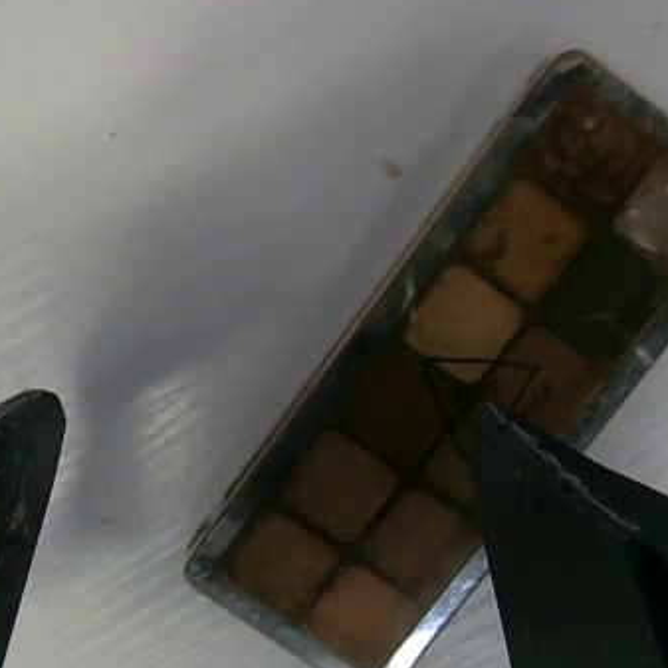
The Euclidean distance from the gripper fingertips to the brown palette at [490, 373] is five centimetres.
